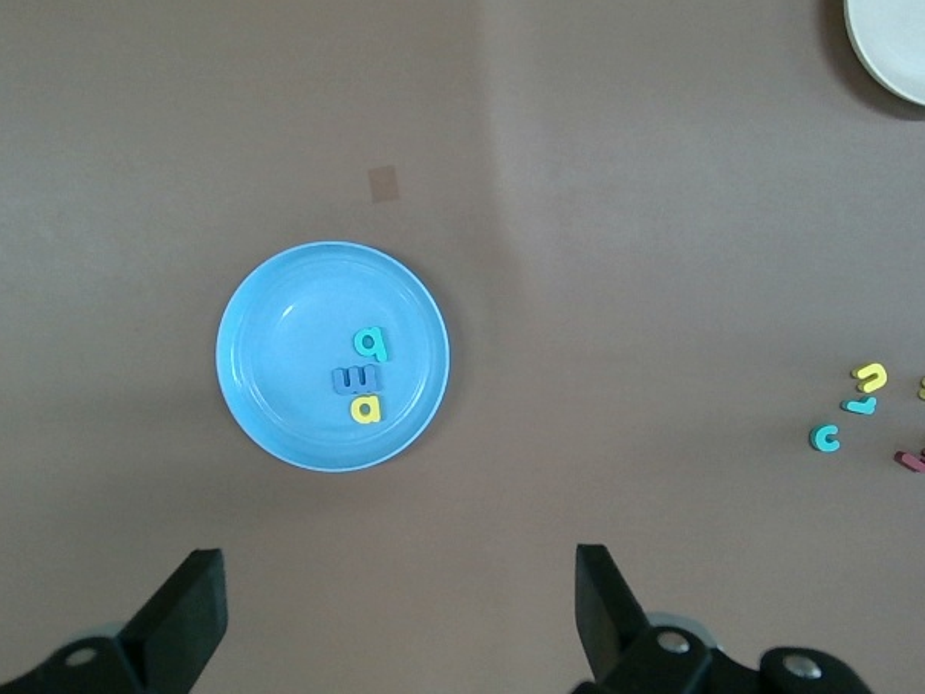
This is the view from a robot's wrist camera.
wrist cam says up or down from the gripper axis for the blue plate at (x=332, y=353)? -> Up
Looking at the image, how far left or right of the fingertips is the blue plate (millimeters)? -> 86 mm to the left
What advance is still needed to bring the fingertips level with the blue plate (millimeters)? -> 362 mm
